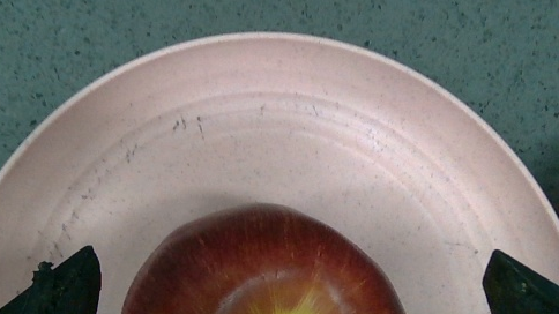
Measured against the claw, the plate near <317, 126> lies right.
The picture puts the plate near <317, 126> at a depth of 20 cm.
